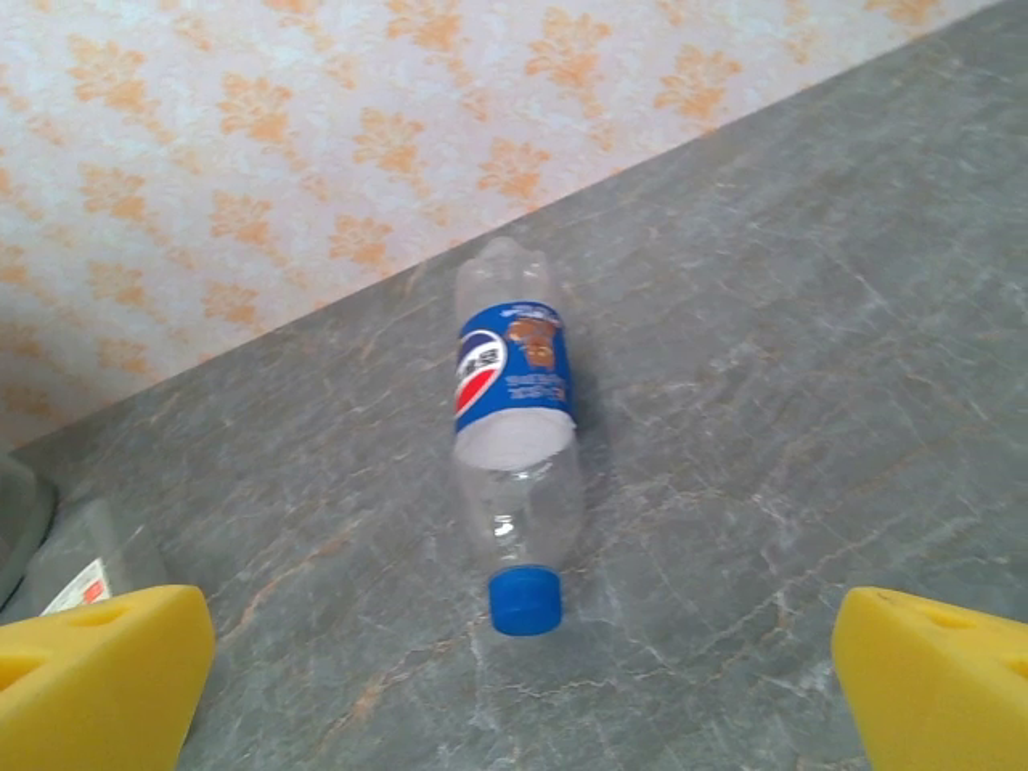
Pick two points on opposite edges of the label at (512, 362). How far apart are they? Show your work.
Real span ≈ 5.8 cm
Edge pixels: (457, 371), (565, 354)
Apparent span = sqrt((565 - 457)^2 + (371 - 354)^2) = 109 px
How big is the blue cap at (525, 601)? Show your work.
Real span ≈ 2.7 cm
Edge pixels: (525, 566), (525, 635)
Apparent span = 635 - 566 = 69 px
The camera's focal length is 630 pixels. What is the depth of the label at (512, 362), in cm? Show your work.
Distance = focal length * real span / apparent span = 630 * 5.8 / 109 = 33.5 cm
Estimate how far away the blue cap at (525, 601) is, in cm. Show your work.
Distance = focal length * real span / apparent span = 630 * 2.7 / 69 = 24.7 cm
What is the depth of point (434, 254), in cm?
53.0
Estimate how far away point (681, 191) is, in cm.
42.8
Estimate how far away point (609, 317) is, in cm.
38.4
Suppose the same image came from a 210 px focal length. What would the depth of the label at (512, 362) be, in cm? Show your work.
Distance = focal length * real span / apparent span = 210 * 5.8 / 109 = 11.2 cm
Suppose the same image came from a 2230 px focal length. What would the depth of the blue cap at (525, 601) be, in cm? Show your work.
Distance = focal length * real span / apparent span = 2230 * 2.7 / 69 = 87.3 cm
